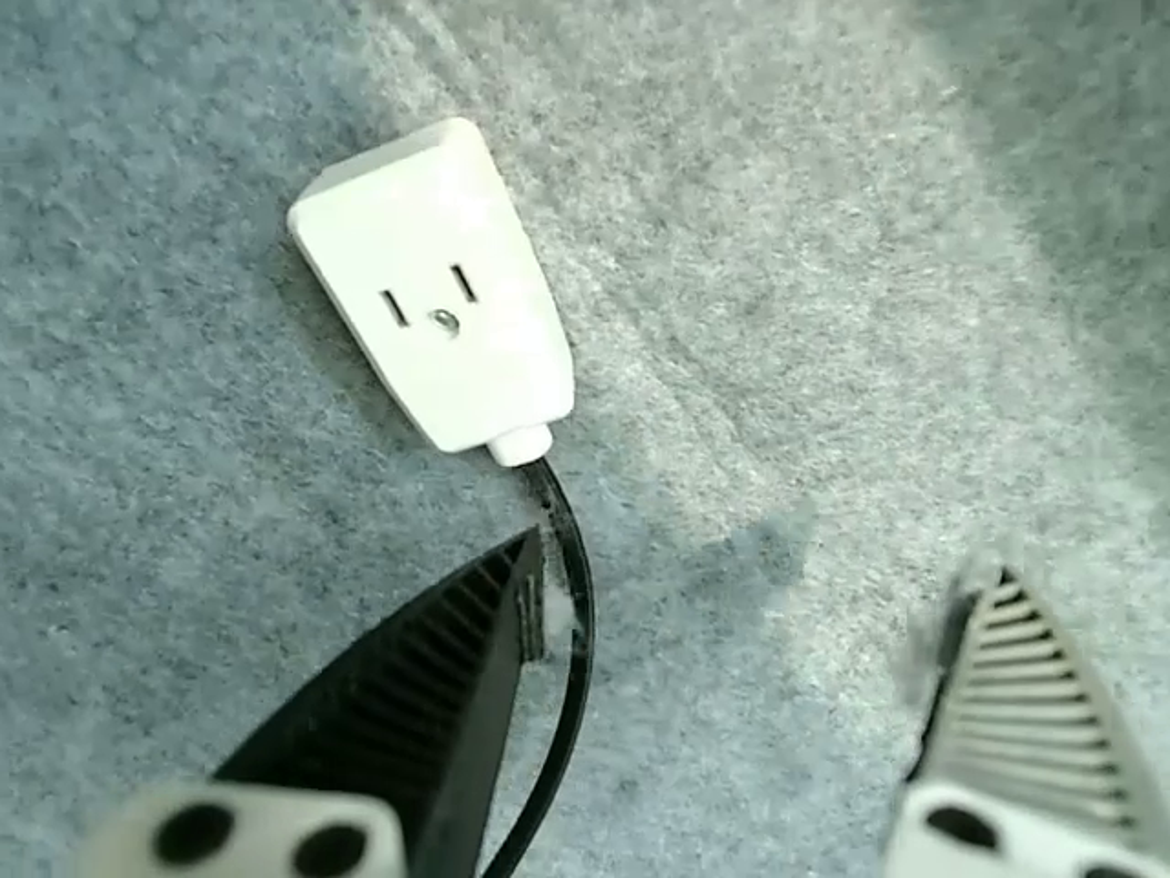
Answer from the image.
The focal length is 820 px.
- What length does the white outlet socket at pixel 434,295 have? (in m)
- 0.058 m
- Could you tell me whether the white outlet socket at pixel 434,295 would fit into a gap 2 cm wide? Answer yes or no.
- No
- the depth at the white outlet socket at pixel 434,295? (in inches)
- 5.1 in
